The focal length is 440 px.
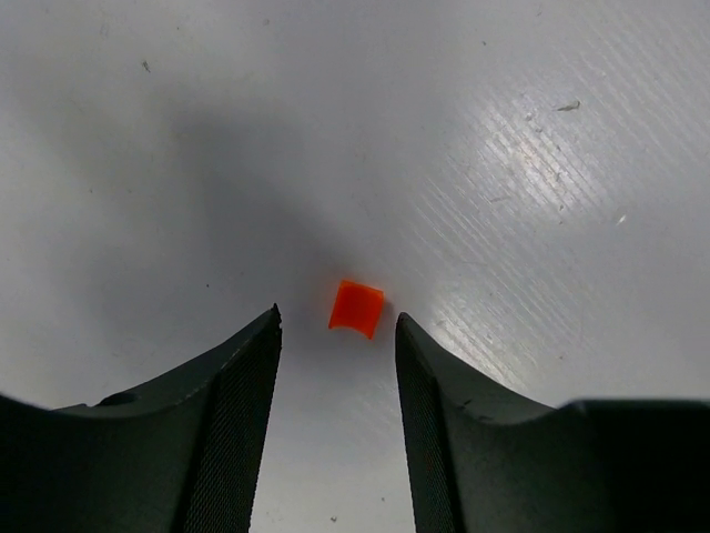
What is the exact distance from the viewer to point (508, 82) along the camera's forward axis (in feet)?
0.45

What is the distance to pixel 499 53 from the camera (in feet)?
0.45

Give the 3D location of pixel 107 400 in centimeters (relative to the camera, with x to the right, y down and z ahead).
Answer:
(-4.4, 2.3, 7.6)

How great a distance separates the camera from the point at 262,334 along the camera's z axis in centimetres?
12.3

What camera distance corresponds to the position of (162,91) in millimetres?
141

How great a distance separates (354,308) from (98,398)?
108 mm

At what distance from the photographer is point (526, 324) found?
0.516 feet

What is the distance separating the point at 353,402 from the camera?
0.546 ft

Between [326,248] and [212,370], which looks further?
[326,248]

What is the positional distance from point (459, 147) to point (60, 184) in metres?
0.14

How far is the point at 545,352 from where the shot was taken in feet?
0.52

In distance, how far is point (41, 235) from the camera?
0.15 m

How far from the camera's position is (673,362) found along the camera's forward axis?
15.9 centimetres

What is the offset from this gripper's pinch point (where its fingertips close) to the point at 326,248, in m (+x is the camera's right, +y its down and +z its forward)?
(-0.003, -0.025, 0.003)

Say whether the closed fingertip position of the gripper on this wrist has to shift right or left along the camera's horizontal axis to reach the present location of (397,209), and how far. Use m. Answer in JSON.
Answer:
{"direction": "right", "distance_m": 0.021}

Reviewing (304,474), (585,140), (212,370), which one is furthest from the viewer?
(304,474)

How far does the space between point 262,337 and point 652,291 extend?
5.37 inches

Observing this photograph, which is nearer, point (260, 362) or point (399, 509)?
point (260, 362)

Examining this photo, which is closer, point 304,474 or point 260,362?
point 260,362

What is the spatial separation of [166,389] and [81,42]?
12.2 cm

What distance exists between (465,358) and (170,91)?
13.8 cm

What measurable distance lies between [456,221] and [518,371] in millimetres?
62

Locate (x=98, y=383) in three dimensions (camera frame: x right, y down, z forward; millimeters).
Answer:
(-99, 44, 167)

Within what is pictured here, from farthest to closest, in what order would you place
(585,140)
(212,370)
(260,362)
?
(585,140)
(260,362)
(212,370)

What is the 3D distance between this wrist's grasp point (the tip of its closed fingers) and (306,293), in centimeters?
1.6

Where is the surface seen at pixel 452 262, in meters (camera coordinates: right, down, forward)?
(0.034, -0.002, 0.152)

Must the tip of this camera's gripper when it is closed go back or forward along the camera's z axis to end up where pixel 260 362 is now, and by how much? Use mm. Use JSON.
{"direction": "back", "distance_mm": 29}
